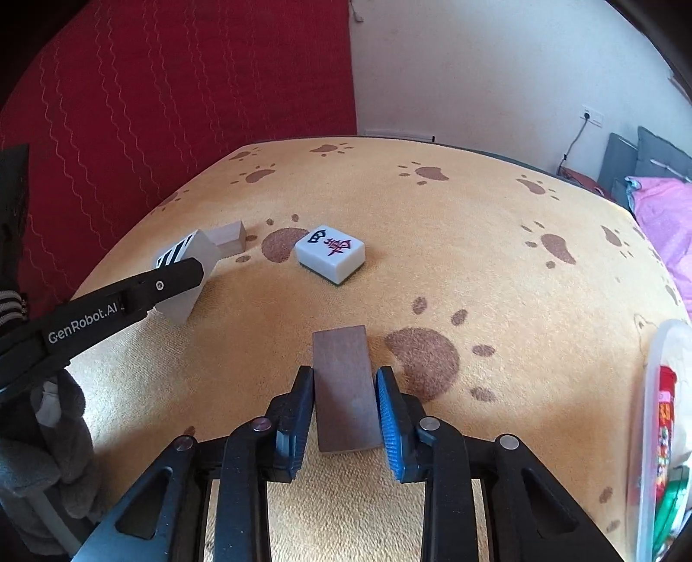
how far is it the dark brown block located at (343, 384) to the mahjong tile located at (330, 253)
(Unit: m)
0.084 metres
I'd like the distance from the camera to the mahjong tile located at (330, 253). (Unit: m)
0.162 metres
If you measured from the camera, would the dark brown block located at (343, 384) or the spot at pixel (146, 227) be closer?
The dark brown block located at (343, 384)
